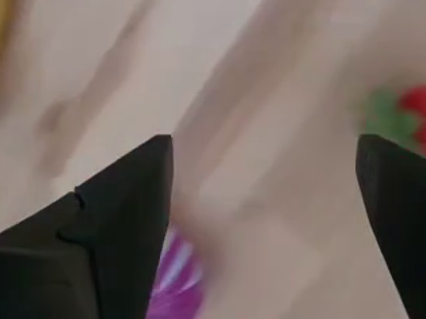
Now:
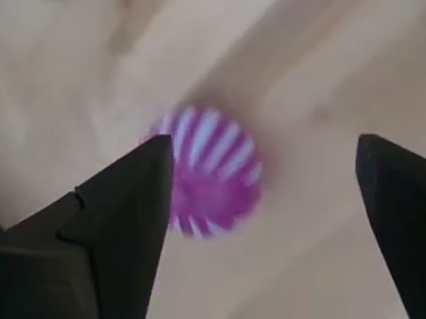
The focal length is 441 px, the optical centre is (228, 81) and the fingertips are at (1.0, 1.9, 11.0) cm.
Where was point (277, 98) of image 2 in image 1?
[207, 197]
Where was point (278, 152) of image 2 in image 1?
[218, 248]
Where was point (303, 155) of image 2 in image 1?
[241, 247]
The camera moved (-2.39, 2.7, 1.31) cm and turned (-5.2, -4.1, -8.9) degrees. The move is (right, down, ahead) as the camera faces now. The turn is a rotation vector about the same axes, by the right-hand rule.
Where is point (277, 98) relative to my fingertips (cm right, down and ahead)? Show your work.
Match in image 1: (207, 197)
Lens distortion: small
Without the rotation = (207, 197) rotated by (5.2, 4.1, 8.9) degrees = (224, 153)
Parallax in y = 153 - 98 = 55 px
Pixels from centre = 153 - 81 = 72 px
Depth = (focal length * move down - pixels from centre * move ahead) / parallax = (441 * 2.7 - 72 * 1.31) / 55 = (1190.7 - 94.32) / 55 = 1096.38 / 55 = 19.9 cm
Right of the camera = (x - centre x) * depth / focal length = (277 - 228) * 19.9 / 441 = 2.2 cm
Down from the camera = (y - centre y) * depth / focal length = (98 - 81) * 19.9 / 441 = 0.8 cm
Offset = (right, down, depth) - fingertips = (2.2, 0.8, 19.9) - (1.0, 1.9, 11.0) = (1.2, -1.1, 8.9) cm
Would closing now pinch that exact spot? no
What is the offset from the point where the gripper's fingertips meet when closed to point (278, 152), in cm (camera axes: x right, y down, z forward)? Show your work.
Match in image 1: (218, 248)
Lens distortion: small
Without the rotation = (218, 248) rotated by (5.2, 4.1, 8.9) degrees = (227, 203)
Parallax in x = 227 - 278 = -51 px
Pixels from centre = 227 - 228 = -1 px
Depth = (focal length * move right - pixels from centre * move ahead) / parallax = (441 * (-2.39) - (-1) * 1.31) / (-51) = (-1053.99 - (-1.31)) / (-51) = -1052.68 / (-51) = 20.6 cm
Right of the camera = (x - centre x) * depth / focal length = (278 - 228) * 20.6 / 441 = 2.3 cm
Down from the camera = (y - centre y) * depth / focal length = (152 - 81) * 20.6 / 441 = 3.3 cm
Offset = (right, down, depth) - fingertips = (2.3, 3.3, 20.6) - (1.0, 1.9, 11.0) = (1.3, 1.4, 9.6) cm
Would closing now pinch that exact spot? no
